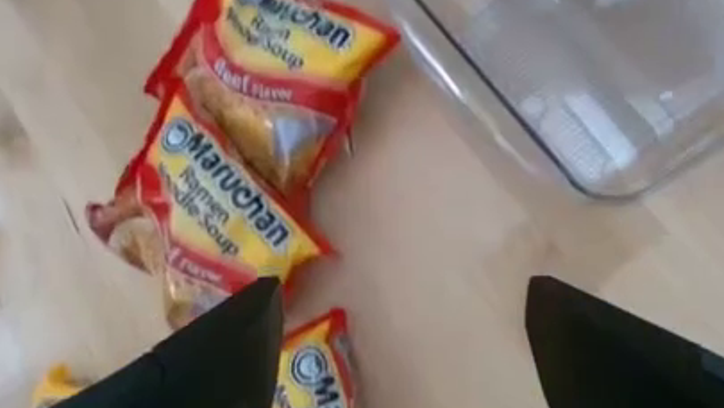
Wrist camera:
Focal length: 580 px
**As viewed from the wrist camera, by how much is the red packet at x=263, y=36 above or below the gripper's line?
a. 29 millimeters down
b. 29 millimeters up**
b

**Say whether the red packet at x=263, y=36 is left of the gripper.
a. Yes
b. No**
a

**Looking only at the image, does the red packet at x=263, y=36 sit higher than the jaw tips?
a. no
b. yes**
b

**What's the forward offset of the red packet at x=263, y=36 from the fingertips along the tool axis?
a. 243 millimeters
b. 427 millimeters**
a

